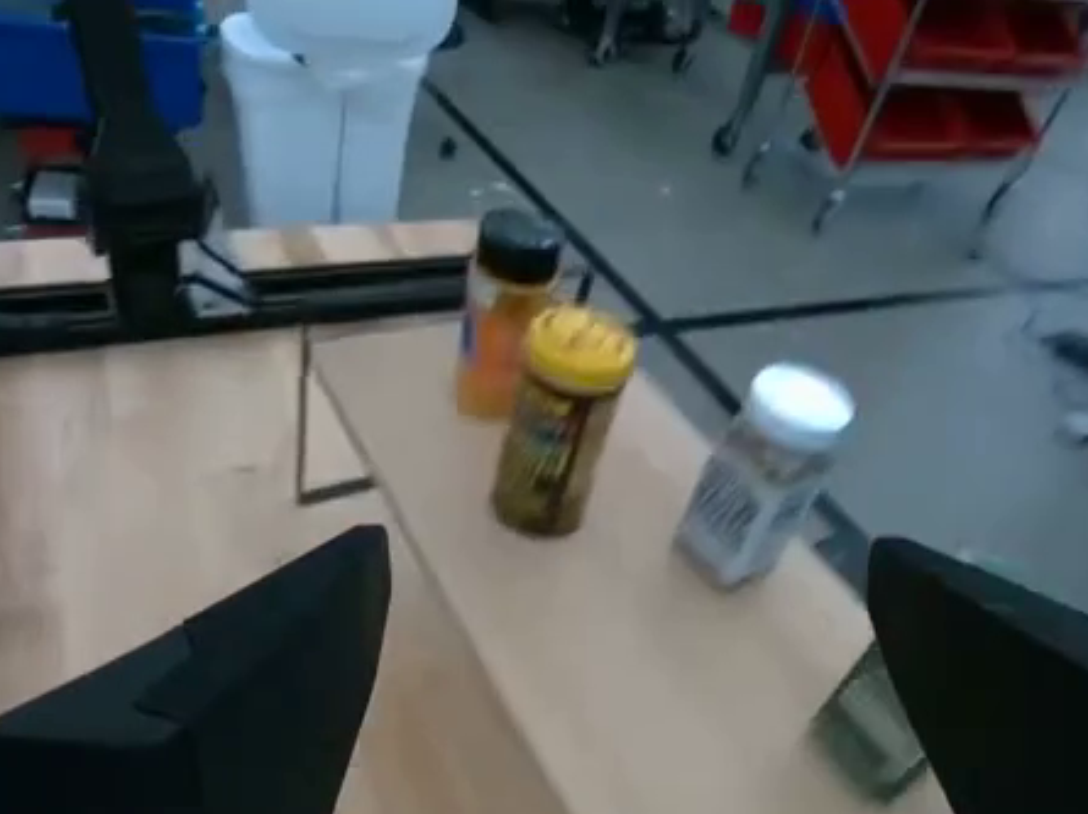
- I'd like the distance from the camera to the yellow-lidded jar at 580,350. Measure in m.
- 0.337m
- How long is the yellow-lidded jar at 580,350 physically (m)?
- 0.112m
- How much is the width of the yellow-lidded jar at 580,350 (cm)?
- 4.3cm
